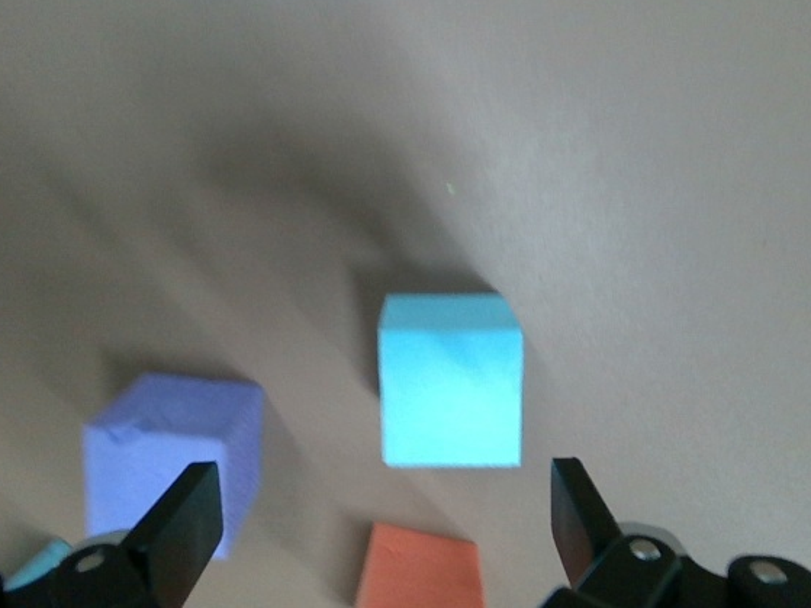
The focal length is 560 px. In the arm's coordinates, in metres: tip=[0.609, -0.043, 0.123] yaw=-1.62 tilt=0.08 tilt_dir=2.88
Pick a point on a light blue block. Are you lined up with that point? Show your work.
Light blue block: at (451, 347)
Spot straight below the gripper: (398, 376)
Offset right in the image ~ 0.021 m
Offset up in the image ~ 0.012 m
Image right, in the arm's axes = (cos(yaw), sin(yaw)) = (cos(-1.62), sin(-1.62)) = (-0.049, -0.999)
Image up, in the arm's axes = (-sin(yaw), cos(yaw)) = (0.999, -0.049)
Move = offset right * image right + offset up * image up = 0.021 * (-0.049, -0.999) + 0.012 * (0.999, -0.049) = (0.011, -0.022) m
New position = tip + move = (0.609, -0.043) + (0.011, -0.022) = (0.620, -0.065) m
Length of the move = sqrt(0.011**2 + (-0.022)**2) = 0.025 m
Lined up (within 0.02 m)? 0.025 >= 0.02, so no
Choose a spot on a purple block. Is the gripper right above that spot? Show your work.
Purple block: at (170, 422)
Spot straight below the gripper: (398, 376)
Offset right in the image ~ -0.105 m
Offset up in the image ~ -0.029 m
Image right, in the arm's axes = (cos(yaw), sin(yaw)) = (cos(-1.62), sin(-1.62)) = (-0.049, -0.999)
Image up, in the arm's axes = (-sin(yaw), cos(yaw)) = (0.999, -0.049)
Move = offset right * image right + offset up * image up = -0.105 * (-0.049, -0.999) + (-0.029) * (0.999, -0.049) = (-0.024, 0.106) m
New position = tip + move = (0.609, -0.043) + (-0.024, 0.106) = (0.585, 0.063) m
Length of the move = sqrt((-0.024)**2 + 0.106**2) = 0.109 m
Lined up (within 0.02 m)? 0.109 >= 0.02, so no
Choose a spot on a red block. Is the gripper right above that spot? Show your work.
Red block: at (412, 570)
Spot straight below the gripper: (398, 376)
Offset right in the image ~ 0.004 m
Offset up in the image ~ -0.118 m
Image right, in the arm's axes = (cos(yaw), sin(yaw)) = (cos(-1.62), sin(-1.62)) = (-0.049, -0.999)
Image up, in the arm's axes = (-sin(yaw), cos(yaw)) = (0.999, -0.049)
Move = offset right * image right + offset up * image up = 0.004 * (-0.049, -0.999) + (-0.118) * (0.999, -0.049) = (-0.118, 0.002) m
New position = tip + move = (0.609, -0.043) + (-0.118, 0.002) = (0.491, -0.041) m
Length of the move = sqrt((-0.118)**2 + 0.002**2) = 0.118 m
Lined up (within 0.02 m)? 0.118 >= 0.02, so no
